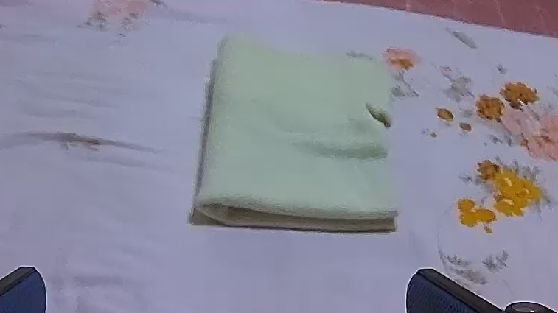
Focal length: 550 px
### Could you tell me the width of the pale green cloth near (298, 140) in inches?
7.6 inches

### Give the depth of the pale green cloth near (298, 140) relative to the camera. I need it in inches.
22.6 inches

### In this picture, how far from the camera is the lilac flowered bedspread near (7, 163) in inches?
21.7 inches

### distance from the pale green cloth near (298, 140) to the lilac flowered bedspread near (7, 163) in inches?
12.2 inches

